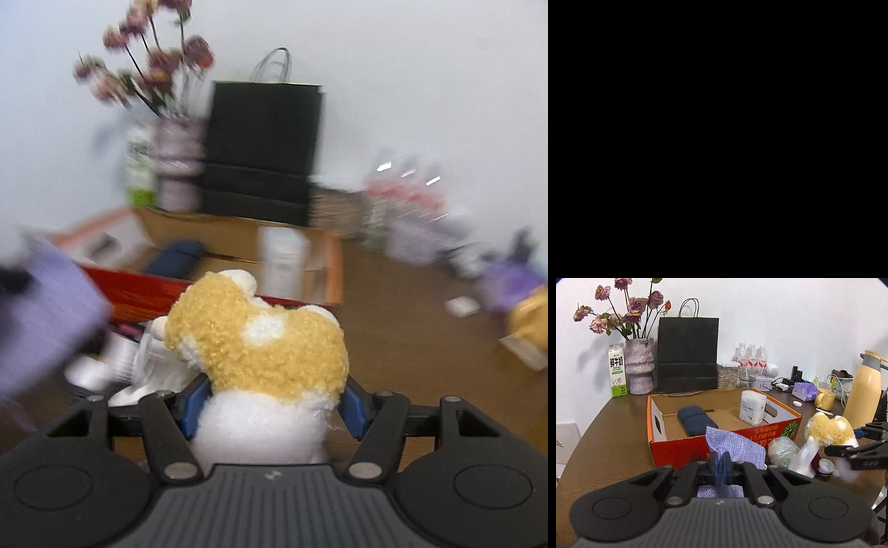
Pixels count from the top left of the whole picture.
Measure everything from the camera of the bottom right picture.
* **camera-to-small bottle cap at (825, 466) distance:** 251 mm.
* **depth of the lilac woven cloth pouch at (734, 446):** 169 mm.
* **distance from the small bottle cap at (825, 466) to the red-and-orange cardboard box at (680, 452):** 281 mm.
* **lens-to-spot at pixel (715, 344) distance:** 617 mm.
